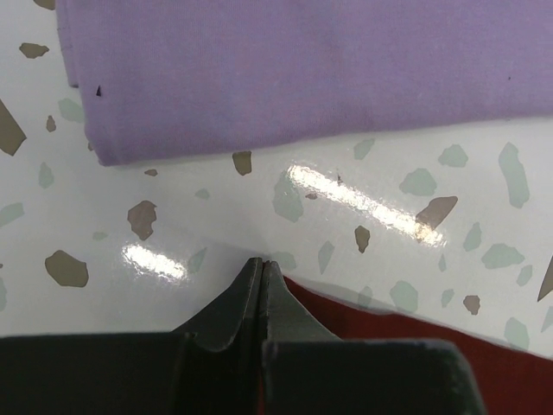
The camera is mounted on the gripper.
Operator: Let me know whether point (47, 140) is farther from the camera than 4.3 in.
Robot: Yes.
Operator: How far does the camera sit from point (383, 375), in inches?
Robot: Around 1.2 in.
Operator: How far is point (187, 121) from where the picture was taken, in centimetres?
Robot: I'd say 12.3 cm.
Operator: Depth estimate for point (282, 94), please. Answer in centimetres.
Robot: Somewhere near 12.4 cm.
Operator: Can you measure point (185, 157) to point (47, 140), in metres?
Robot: ~0.056 m
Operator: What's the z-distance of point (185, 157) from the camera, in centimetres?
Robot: Point (185, 157) sits about 14.4 cm away.
